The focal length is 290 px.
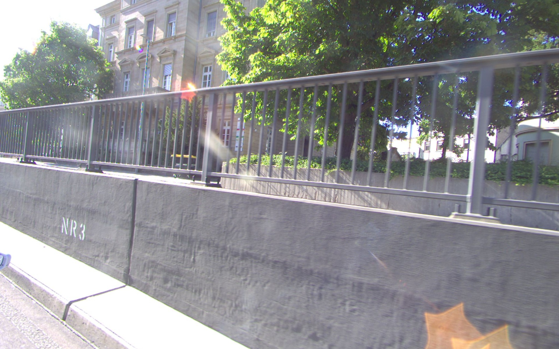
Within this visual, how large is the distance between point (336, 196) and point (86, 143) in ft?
19.3

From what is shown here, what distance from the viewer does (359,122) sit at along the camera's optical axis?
7.25ft

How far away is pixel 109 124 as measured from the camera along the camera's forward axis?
4.05 m

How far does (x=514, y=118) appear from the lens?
1.72 metres

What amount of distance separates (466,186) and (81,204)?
7.28 m

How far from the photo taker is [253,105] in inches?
107

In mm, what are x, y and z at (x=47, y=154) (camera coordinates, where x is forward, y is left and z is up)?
(4990, 4050, 462)

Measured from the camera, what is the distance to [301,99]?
8.17 ft

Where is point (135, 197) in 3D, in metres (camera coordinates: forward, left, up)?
(3.11, 1.57, -0.16)

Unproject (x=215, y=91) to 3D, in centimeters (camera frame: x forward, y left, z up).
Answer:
(295, 66, 90)

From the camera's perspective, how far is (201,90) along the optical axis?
3.07 m

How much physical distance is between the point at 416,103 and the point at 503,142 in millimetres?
59023

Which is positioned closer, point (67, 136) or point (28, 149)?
point (67, 136)

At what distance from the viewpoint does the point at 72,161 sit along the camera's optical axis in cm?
450

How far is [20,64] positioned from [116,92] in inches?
264

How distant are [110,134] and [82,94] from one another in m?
26.3

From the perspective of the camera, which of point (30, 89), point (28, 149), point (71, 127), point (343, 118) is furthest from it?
point (30, 89)

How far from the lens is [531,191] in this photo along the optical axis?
5.89 meters

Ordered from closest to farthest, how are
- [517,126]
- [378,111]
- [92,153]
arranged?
[517,126], [378,111], [92,153]

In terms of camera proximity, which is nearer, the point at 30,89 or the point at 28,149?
the point at 28,149

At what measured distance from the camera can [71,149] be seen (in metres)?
4.71

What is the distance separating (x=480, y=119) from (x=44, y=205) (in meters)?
5.32
